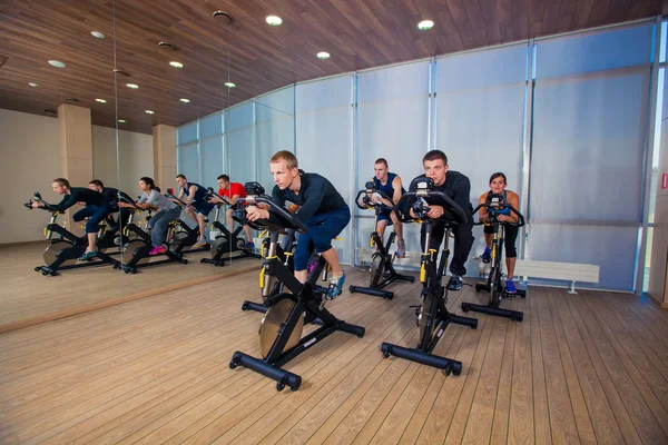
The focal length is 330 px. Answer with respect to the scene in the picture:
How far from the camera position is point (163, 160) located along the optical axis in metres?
4.53

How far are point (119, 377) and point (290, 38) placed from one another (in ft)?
14.4

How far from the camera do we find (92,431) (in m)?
1.76

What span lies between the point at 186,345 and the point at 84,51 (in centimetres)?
386

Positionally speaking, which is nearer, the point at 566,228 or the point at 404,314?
the point at 404,314

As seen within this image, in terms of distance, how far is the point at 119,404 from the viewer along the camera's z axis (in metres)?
1.99

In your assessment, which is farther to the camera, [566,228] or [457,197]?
[566,228]

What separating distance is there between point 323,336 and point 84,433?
5.43 ft

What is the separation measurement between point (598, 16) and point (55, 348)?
6.81 meters

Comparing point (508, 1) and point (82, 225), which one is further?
point (82, 225)

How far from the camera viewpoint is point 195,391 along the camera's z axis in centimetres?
213

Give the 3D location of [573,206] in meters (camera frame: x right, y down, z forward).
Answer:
(3.41, -0.23, 4.66)

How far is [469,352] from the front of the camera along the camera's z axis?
8.81 ft

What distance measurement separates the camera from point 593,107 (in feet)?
14.7

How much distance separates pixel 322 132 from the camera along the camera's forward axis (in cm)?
643

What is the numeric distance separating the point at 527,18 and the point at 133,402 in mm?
5592

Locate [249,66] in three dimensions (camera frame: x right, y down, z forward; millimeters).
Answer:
(-1374, -2558, 5352)

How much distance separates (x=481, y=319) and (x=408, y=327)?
2.78 ft

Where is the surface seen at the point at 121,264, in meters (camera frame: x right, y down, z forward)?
(-3.14, 0.62, 4.85)

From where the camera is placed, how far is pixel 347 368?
2.42 m

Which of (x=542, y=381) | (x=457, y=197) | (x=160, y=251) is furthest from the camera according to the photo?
(x=160, y=251)

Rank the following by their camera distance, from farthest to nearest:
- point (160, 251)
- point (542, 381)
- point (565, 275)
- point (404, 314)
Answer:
point (160, 251) → point (565, 275) → point (404, 314) → point (542, 381)

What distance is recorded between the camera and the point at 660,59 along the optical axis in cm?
410
